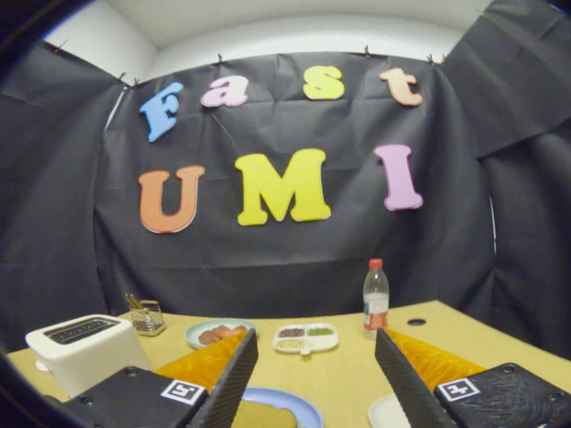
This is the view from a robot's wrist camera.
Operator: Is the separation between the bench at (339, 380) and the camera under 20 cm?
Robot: No.
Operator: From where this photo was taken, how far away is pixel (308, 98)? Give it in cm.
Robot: 96.4 cm.
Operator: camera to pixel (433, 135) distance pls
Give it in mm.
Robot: 849 mm.
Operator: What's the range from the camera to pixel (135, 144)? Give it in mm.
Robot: 989 mm.
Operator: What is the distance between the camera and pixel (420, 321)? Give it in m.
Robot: 0.546 m.
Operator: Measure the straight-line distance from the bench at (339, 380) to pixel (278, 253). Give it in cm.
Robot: 59.2 cm.
